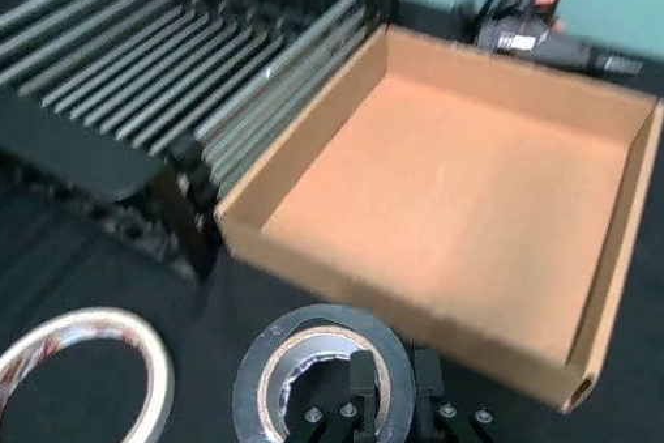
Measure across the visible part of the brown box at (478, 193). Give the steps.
Actual span ~ 20.3 cm
Edge pixels: (302, 112), (628, 262)
Span in the image = sqrt((628 - 302)**2 + (262 - 112)**2) = 359 px
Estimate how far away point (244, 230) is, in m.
0.271
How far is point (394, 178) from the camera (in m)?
0.339
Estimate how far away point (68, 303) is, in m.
0.286
